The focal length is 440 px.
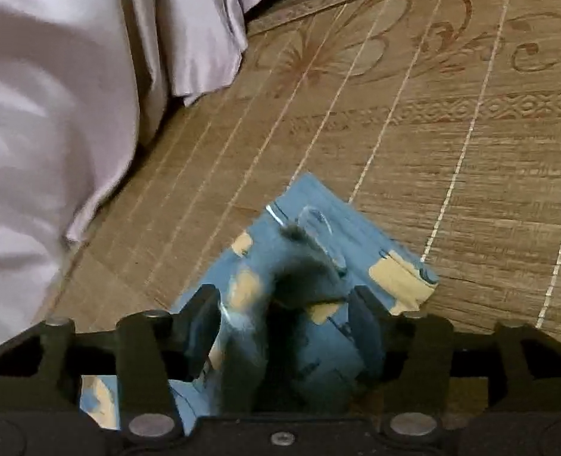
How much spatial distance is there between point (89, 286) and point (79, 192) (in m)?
0.143

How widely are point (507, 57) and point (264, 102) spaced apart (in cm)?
21.7

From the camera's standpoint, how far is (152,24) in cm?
41.4

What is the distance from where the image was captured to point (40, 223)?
522mm

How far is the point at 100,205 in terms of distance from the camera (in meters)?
0.530

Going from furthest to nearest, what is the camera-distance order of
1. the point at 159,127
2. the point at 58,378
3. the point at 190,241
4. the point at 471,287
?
the point at 159,127
the point at 190,241
the point at 471,287
the point at 58,378

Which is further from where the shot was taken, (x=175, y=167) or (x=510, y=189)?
(x=175, y=167)

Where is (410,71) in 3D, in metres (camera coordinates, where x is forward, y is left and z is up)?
(0.251, -0.079, 0.094)

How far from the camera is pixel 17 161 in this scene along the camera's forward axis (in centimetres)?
47.0

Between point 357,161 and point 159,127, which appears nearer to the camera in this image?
point 357,161

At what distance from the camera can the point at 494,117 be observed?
0.188 metres

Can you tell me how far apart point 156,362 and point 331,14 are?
375 mm

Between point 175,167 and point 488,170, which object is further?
point 175,167

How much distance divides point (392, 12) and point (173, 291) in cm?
26.3

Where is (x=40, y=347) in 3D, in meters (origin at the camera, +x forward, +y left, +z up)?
(0.079, 0.048, -0.025)

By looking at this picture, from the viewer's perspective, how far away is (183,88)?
0.491m

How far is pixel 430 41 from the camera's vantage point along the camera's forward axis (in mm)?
250

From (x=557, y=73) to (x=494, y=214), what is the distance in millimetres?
78

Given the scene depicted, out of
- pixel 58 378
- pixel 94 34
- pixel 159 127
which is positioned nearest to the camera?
pixel 58 378

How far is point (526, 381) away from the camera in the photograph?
6.5cm

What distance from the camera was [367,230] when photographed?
0.683 feet

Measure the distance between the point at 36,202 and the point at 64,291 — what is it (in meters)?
0.119

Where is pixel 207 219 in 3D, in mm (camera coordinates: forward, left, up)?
(334, 55, 6)
